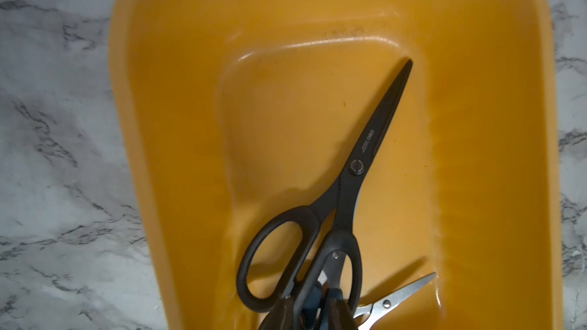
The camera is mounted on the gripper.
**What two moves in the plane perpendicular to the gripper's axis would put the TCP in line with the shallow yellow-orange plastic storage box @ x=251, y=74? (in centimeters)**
left: 3.5 cm, then up: 8.4 cm

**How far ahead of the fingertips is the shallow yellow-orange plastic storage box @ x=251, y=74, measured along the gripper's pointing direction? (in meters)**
0.084 m

